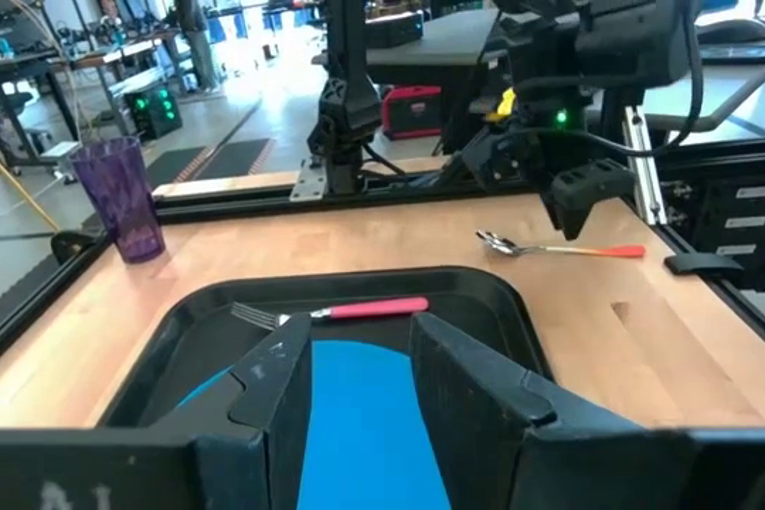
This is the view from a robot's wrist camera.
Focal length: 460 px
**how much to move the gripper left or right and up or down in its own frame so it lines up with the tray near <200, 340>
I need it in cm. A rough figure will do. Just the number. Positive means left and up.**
(13, -18)

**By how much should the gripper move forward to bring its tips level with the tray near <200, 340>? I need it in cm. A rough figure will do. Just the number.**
32

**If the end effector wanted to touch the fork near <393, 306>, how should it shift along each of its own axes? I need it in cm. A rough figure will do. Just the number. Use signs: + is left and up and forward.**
(-6, -15, 32)

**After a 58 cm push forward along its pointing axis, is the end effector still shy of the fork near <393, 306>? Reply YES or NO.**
NO.

